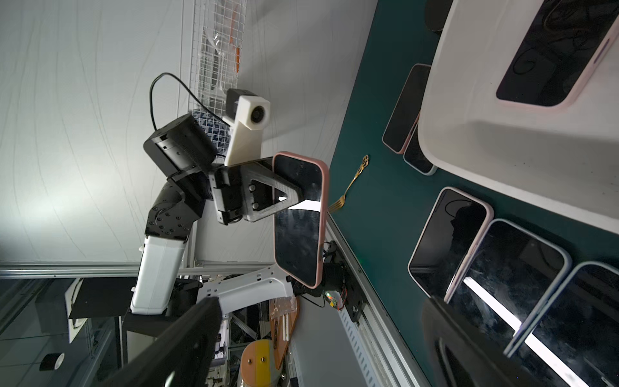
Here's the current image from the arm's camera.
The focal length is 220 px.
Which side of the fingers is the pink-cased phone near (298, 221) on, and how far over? Probably 2.0 cm to the left.
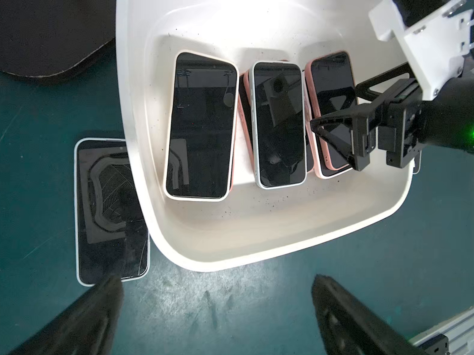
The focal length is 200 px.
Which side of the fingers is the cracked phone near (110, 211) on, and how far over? Probably 11.9 cm to the left.
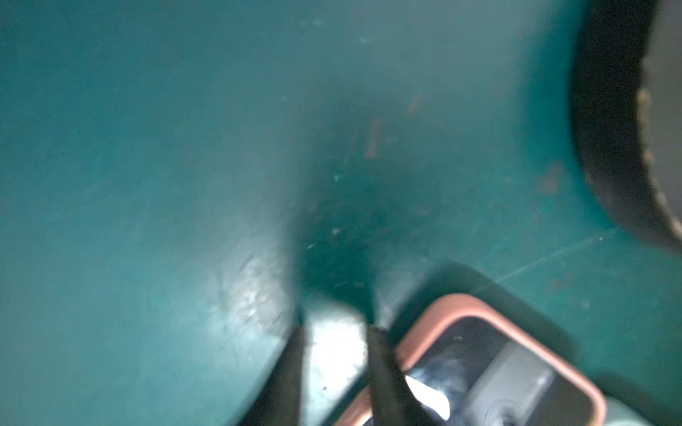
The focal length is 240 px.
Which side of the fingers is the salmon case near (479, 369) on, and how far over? Probably 5.4 cm to the right.
